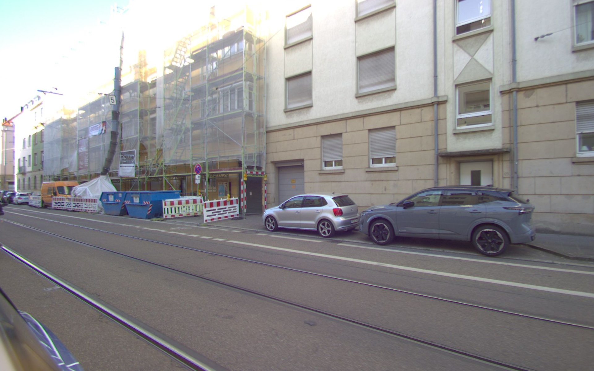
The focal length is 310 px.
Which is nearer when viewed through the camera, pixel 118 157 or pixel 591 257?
pixel 591 257

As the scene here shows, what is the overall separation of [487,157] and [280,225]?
751cm

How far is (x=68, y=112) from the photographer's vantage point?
34258 mm

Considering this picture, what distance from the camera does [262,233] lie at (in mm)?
11442

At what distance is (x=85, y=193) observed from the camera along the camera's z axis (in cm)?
2241

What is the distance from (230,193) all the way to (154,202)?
14.1ft

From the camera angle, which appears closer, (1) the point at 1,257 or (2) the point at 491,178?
(1) the point at 1,257

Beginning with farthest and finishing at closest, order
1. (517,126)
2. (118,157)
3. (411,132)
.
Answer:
(118,157) → (411,132) → (517,126)

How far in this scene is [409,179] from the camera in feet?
39.8

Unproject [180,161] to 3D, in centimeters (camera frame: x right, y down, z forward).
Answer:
(-695, -141, 1921)

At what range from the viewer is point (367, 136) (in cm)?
1326

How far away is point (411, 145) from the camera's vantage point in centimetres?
1209

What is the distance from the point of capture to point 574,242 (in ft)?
26.1

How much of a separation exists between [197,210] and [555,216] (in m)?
15.5

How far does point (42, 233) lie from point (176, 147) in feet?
30.8

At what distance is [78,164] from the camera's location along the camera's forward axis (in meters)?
30.8

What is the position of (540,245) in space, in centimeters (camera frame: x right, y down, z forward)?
(617, 148, 767)

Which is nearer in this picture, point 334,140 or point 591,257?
point 591,257

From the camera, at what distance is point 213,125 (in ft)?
56.0

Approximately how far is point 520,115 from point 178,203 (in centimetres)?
1549

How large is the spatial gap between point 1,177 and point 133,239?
82.5m

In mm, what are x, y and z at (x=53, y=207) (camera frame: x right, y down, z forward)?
(-20046, 1896, 25853)

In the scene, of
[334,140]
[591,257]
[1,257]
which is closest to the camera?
[591,257]
